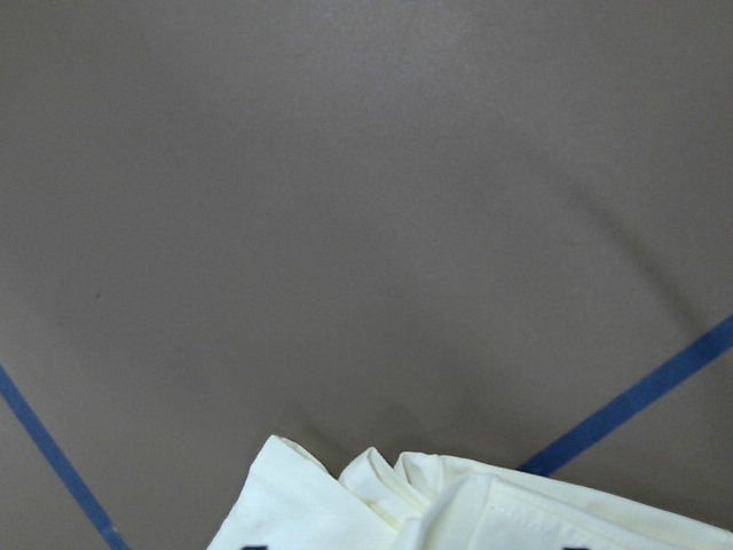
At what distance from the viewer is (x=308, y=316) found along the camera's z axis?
236mm

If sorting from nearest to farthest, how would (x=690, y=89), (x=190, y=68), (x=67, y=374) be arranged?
(x=690, y=89), (x=190, y=68), (x=67, y=374)

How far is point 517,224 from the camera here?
0.708 ft

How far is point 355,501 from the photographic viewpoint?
0.749 feet

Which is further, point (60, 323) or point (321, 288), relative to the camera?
point (60, 323)

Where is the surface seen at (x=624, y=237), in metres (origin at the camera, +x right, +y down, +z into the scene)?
(0.100, -0.014, 0.207)

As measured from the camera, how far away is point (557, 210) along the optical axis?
21.2 cm

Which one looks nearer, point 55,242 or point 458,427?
point 458,427

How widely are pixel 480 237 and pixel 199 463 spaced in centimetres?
16.7

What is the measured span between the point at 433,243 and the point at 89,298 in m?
0.17

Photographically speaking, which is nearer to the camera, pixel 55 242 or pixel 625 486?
pixel 625 486

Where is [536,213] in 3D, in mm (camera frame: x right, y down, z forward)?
(68, -24, 214)

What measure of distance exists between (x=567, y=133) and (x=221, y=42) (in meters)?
0.16

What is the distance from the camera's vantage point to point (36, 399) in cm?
27.0

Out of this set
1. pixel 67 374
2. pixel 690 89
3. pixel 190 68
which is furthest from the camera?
pixel 67 374

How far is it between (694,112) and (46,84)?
292 mm

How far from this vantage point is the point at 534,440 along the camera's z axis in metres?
0.21

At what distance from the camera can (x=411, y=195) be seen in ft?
0.74

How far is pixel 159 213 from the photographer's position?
0.25 meters

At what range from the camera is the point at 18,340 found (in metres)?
0.27

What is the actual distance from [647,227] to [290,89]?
159 millimetres

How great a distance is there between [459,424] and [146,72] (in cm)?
21.5

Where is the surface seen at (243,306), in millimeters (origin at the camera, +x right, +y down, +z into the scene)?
(-57, 15, 243)
